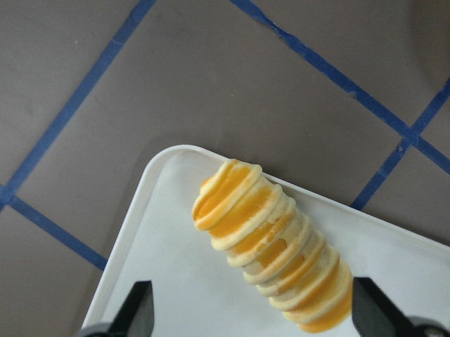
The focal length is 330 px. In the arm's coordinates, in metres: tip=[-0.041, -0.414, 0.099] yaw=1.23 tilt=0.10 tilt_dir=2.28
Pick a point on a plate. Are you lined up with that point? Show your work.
Plate: pixel (204, 296)
Spot straight below the gripper: (239, 250)
Error right in the image ~ -0.026 m
Error up in the image ~ -0.049 m
Image right, in the arm's axes = (cos(yaw), sin(yaw)) = (cos(1.23), sin(1.23)) = (0.334, 0.942)
Image up, in the arm's axes = (-sin(yaw), cos(yaw)) = (-0.942, 0.334)
Move = error right * image right + error up * image up = -0.026 * (0.334, 0.942) + (-0.049) * (-0.942, 0.334) = (0.037, -0.041) m
New position = tip + move = (-0.041, -0.414) + (0.037, -0.041) = (-0.004, -0.455) m
Distance to move = sqrt(0.037**2 + (-0.041)**2) = 0.055 m
Lined up (within 0.02 m)? 0.055 >= 0.02, so no
